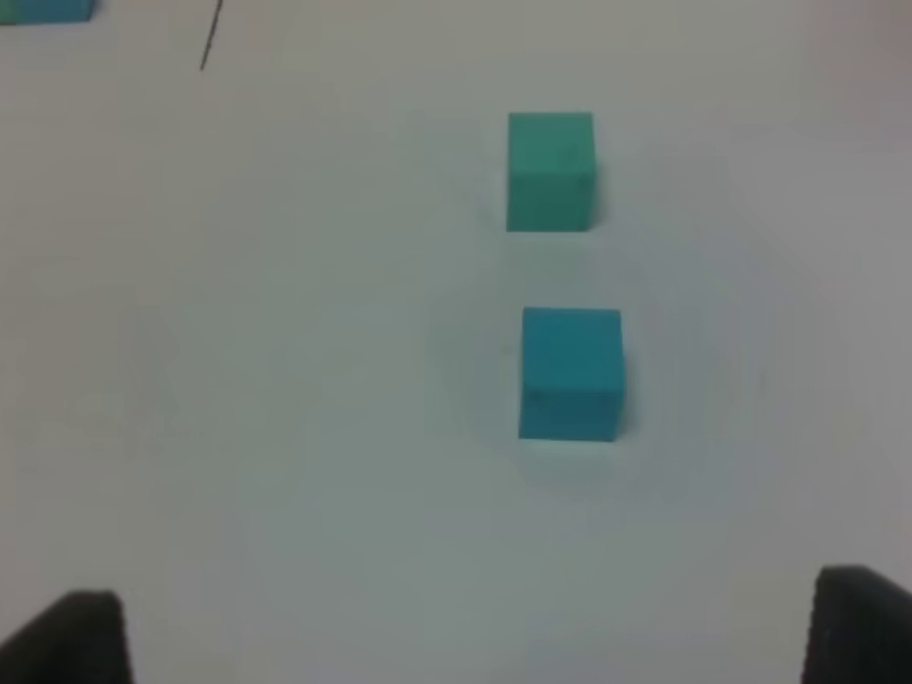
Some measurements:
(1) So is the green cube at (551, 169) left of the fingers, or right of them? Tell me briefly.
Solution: Right!
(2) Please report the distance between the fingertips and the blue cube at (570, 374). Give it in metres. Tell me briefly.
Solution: Roughly 0.265 m.
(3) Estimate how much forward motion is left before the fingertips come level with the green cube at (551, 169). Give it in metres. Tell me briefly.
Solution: That'd be 0.347 m.
